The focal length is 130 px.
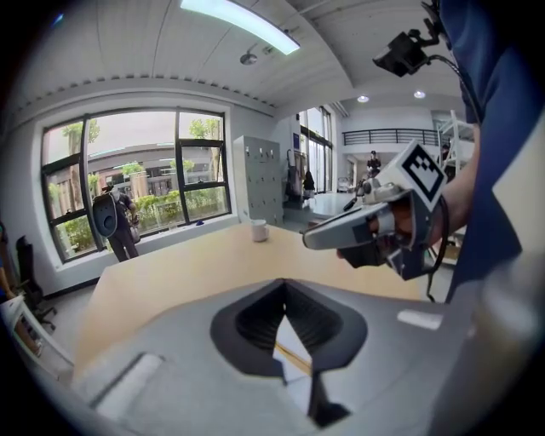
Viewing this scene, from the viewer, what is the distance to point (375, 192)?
14.5 centimetres

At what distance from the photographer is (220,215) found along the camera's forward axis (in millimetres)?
2468

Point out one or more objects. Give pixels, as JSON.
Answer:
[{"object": "person", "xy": [120, 220]}]

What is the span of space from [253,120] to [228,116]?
0.528 metres

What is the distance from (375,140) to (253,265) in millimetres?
5922

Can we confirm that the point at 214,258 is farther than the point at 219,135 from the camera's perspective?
No

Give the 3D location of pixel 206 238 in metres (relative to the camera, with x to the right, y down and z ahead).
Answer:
(-0.388, 0.129, 0.656)

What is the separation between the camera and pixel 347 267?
15.22 inches

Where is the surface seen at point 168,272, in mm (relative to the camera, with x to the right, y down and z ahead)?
(-407, 216, 375)

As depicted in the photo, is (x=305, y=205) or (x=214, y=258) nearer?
(x=214, y=258)

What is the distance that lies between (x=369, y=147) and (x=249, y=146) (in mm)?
4832

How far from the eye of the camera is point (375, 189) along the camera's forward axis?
147mm

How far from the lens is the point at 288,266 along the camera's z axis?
427mm

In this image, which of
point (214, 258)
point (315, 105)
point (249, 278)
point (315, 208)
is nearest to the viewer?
point (249, 278)

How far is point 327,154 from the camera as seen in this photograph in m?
4.762

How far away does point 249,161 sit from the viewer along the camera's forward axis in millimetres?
1995

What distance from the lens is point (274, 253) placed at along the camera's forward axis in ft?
1.695

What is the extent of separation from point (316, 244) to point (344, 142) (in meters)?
6.158
